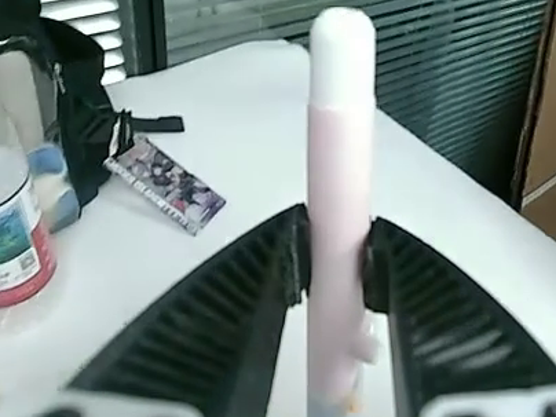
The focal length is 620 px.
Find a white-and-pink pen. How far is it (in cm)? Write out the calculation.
Position in the image: (341, 106)
Edge pixels: (311, 232), (368, 232)
Span in the image = 368 - 311 = 57 px
True span ≈ 1.2 cm
Depth = focal length * true span / span in the image = 620 * 1.2 / 57 = 13.1 cm
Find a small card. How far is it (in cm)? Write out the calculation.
Position in the image: (146, 167)
Edge pixels: (125, 151), (209, 218)
Span in the image = sqrt((209 - 125)^2 + (218 - 151)^2) = 107 px
True span ≈ 9.1 cm
Depth = focal length * true span / span in the image = 620 * 9.1 / 107 = 52.7 cm
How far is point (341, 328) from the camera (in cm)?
13.8
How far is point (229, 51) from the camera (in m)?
0.744
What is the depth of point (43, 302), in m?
0.440
